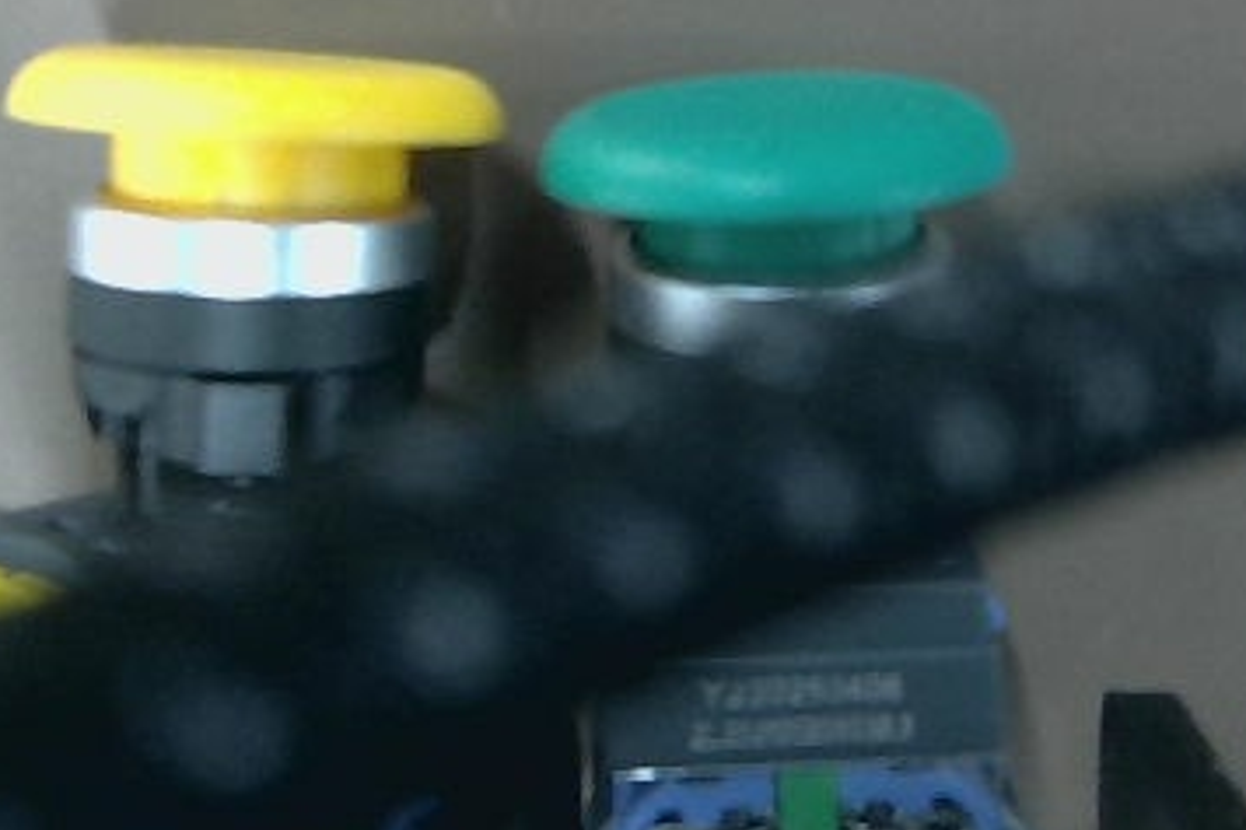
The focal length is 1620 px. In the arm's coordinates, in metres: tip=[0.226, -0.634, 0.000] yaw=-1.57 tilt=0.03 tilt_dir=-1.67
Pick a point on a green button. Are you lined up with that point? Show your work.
Green button: at (747, 176)
Where the gripper would land: (818, 784)
Offset right in the image ≈ -0.007 m
Offset up in the image ≈ 0.063 m
Image right, in the arm's axes = (cos(yaw), sin(yaw)) = (cos(-1.57), sin(-1.57)) = (0.001, -1.000)
Image up, in the arm's axes = (-sin(yaw), cos(yaw)) = (1.000, 0.001)
Move = offset right * image right + offset up * image up = -0.007 * (0.001, -1.000) + 0.063 * (1.000, 0.001) = (0.063, 0.007) m
Target = tip + move = (0.226, -0.634) + (0.063, 0.007) = (0.289, -0.627) m
Distance to move = sqrt(0.063^2 + 0.007^2) = 0.063 m
Lined up (within 0.02 m)? 0.063 >= 0.02, so no
